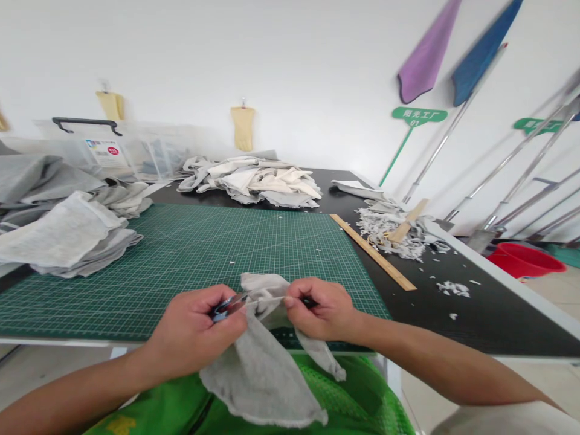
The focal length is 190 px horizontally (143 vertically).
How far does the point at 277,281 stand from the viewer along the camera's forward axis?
0.26m

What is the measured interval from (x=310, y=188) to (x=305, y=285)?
565mm

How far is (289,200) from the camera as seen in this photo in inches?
25.61

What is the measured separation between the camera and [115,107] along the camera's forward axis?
0.95m

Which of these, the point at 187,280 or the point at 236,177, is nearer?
the point at 187,280

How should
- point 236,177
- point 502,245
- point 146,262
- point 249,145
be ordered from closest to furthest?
point 146,262, point 236,177, point 249,145, point 502,245

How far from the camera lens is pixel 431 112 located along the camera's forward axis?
1.12m

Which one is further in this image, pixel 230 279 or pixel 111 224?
pixel 111 224

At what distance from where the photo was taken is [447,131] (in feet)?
3.84

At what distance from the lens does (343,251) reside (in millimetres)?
459

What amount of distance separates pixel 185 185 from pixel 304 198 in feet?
1.55

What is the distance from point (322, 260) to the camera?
41.7 centimetres

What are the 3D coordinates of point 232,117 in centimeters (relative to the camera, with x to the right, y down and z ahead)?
(-34.5, -79.1, 107.6)

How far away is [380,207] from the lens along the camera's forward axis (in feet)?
2.41

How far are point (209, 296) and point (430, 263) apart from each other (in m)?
0.51

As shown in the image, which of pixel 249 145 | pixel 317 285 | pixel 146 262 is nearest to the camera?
pixel 317 285

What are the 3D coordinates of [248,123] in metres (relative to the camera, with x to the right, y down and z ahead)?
(-0.248, -0.735, 1.076)

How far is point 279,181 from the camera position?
69.8cm

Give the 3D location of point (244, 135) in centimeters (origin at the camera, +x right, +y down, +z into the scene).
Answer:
(-28.2, -66.2, 111.1)

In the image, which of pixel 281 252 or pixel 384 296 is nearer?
pixel 384 296

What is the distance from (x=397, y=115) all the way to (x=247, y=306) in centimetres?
145.5

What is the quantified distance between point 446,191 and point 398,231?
1.60 metres

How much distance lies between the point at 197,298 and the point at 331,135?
53.34 inches
